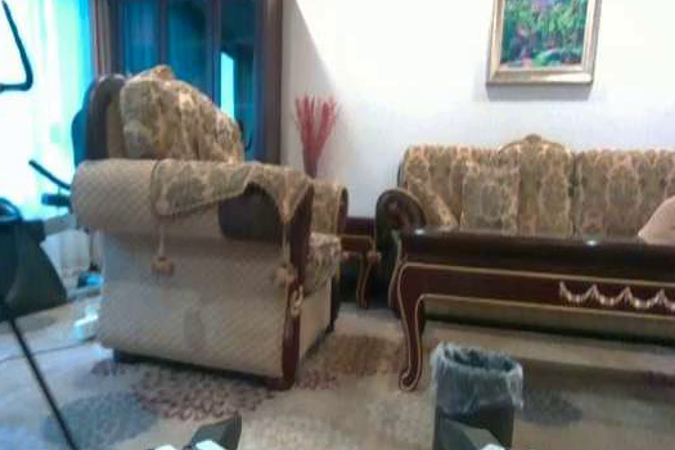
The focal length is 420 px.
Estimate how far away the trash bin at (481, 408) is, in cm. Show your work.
True size ≈ 20.1 cm
Endpoints: (435, 408), (514, 409)
Size in the image = sqrt((514 - 435)^2 + (409 - 408)^2) = 79 px
Depth = focal length * true size / size in the image = 420 * 20.1 / 79 = 106.9 cm
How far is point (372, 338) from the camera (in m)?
2.360
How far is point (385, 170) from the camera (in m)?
3.639
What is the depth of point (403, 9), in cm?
348.8
